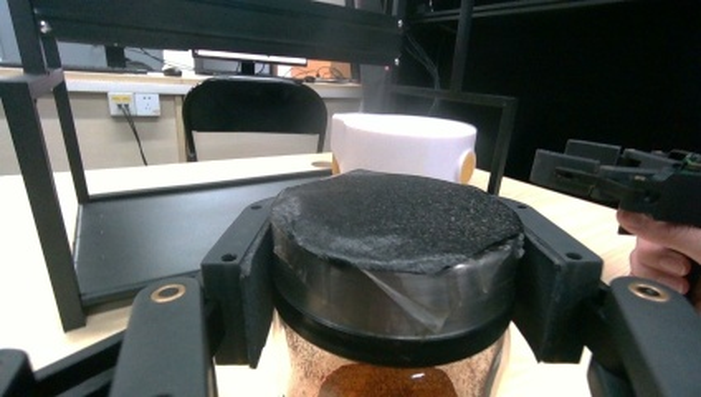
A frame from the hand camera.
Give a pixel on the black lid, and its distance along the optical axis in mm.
(397, 219), 80 millimetres
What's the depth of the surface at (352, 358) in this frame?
68 millimetres
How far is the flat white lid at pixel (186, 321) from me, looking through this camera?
no flat white lid in this image
